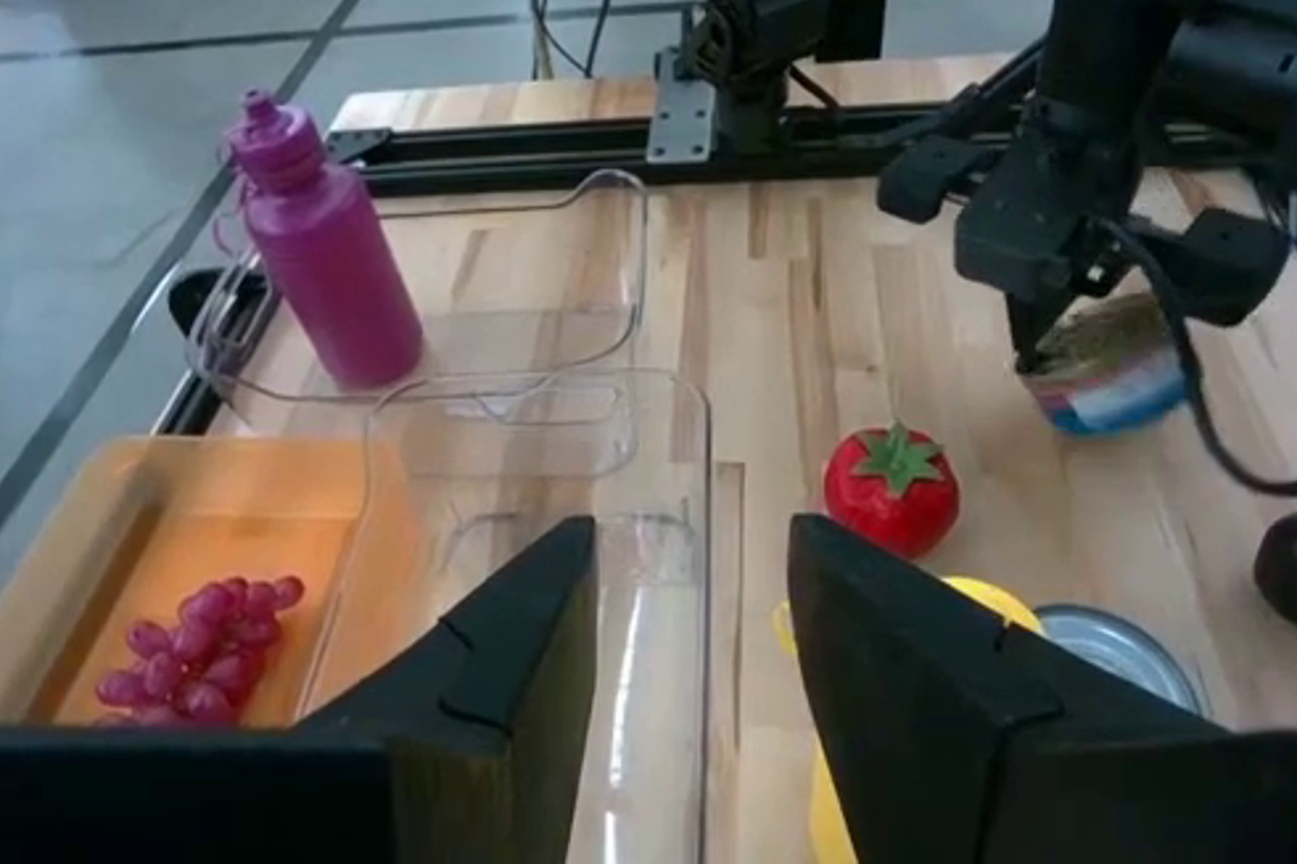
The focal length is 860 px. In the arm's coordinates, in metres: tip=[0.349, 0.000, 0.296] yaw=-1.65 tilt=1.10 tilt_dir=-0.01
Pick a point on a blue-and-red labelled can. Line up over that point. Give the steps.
Blue-and-red labelled can: pixel (1102, 379)
Spot straight below the gripper: below the picture
Error right in the picture: about 0.214 m
Error up in the picture: about 0.254 m
Picture right, in the arm's axes = (cos(yaw), sin(yaw)) = (cos(-1.65), sin(-1.65)) = (-0.079, -0.997)
Picture up, in the arm's axes = (-sin(yaw), cos(yaw)) = (0.997, -0.079)
Move = error right * picture right + error up * picture up = 0.214 * (-0.079, -0.997) + 0.254 * (0.997, -0.079) = (0.236, -0.233) m
Target = tip + move = (0.349, 0.000) + (0.236, -0.233) = (0.585, -0.233) m
Distance to move = sqrt(0.236^2 + (-0.233)^2) = 0.332 m
Lined up before the move (within 0.02 m)? 0.332 >= 0.02, so no
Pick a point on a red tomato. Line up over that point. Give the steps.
Red tomato: pixel (891, 484)
Spot straight below the gripper: below the picture
Error right in the picture: about 0.088 m
Error up in the picture: about 0.188 m
Picture right, in the arm's axes = (cos(yaw), sin(yaw)) = (cos(-1.65), sin(-1.65)) = (-0.079, -0.997)
Picture up, in the arm's axes = (-sin(yaw), cos(yaw)) = (0.997, -0.079)
Move = error right * picture right + error up * picture up = 0.088 * (-0.079, -0.997) + 0.188 * (0.997, -0.079) = (0.180, -0.103) m
Target = tip + move = (0.349, 0.000) + (0.180, -0.103) = (0.529, -0.103) m
Distance to move = sqrt(0.180^2 + (-0.103)^2) = 0.207 m
Lined up before the move (within 0.02 m)? 0.207 >= 0.02, so no
